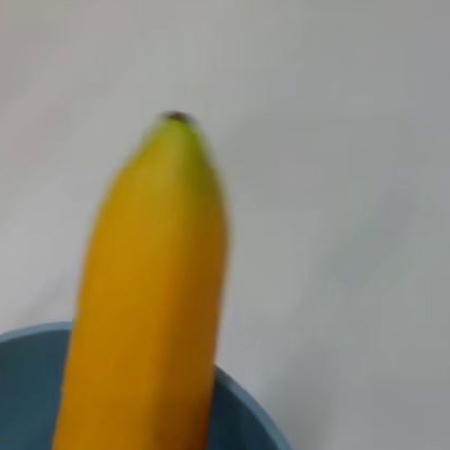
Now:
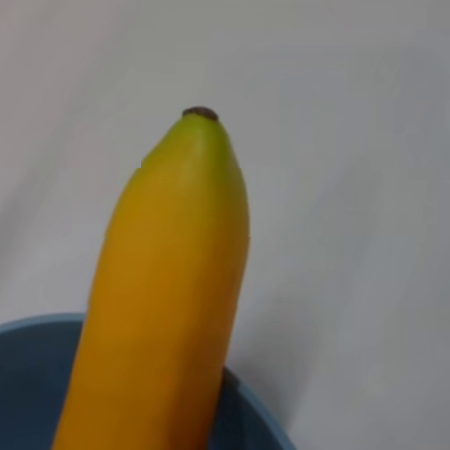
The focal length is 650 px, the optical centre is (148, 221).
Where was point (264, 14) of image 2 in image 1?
[273, 169]
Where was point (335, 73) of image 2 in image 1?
[338, 231]
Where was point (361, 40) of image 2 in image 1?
[361, 200]
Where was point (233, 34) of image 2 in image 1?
[245, 187]
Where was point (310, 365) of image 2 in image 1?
out of view
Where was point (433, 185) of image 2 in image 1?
[429, 349]
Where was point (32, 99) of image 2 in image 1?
[63, 238]
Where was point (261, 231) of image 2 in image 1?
[272, 385]
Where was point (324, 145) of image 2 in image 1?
[329, 302]
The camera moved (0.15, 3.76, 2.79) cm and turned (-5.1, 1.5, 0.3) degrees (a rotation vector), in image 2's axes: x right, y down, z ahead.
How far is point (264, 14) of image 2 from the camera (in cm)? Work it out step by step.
In image 1: (273, 169)
Lens distortion: small
Without the rotation = (273, 169) rotated by (5.1, -1.5, -0.3) degrees = (256, 110)
Shift in y = 110 − 14 = 96 px
Pixels from centre = 110 − 221 = -111 px
Depth = (focal length × move down − pixels from centre × move ahead) / shift = (650 × 3.76 − (-111) × 2.79) / 96 = (2444 − (-309.69)) / 96 = 2753.69 / 96 = 28.7 cm
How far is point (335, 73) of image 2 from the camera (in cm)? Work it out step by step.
In image 1: (338, 231)
Lens distortion: small
Without the rotation = (338, 231) rotated by (5.1, -1.5, -0.3) degrees = (320, 172)
Shift in y = 172 − 73 = 99 px
Pixels from centre = 172 − 221 = -49 px
Depth = (focal length × move down − pixels from centre × move ahead) / shift = (650 × 3.76 − (-49) × 2.79) / 99 = (2444 − (-136.71)) / 99 = 2580.71 / 99 = 26.1 cm
